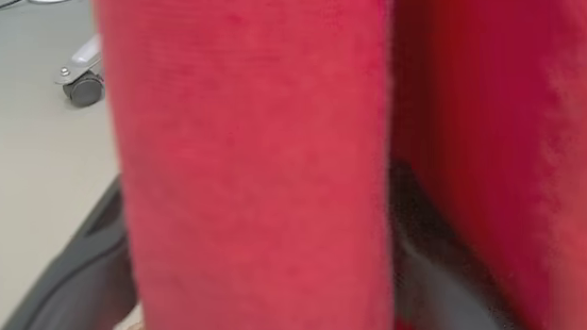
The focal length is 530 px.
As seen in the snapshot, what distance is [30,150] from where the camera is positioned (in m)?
0.78

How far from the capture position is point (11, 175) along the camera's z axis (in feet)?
2.45

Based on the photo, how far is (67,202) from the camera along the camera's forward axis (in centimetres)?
71.2

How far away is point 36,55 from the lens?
956 millimetres

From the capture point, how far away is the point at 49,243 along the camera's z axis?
2.182 ft

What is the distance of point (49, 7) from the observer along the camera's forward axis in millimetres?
1079

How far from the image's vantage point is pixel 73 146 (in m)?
0.79

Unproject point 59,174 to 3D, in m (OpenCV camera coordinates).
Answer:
(-0.345, 0.014, 0.750)

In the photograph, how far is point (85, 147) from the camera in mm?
787

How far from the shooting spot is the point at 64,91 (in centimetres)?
83.2
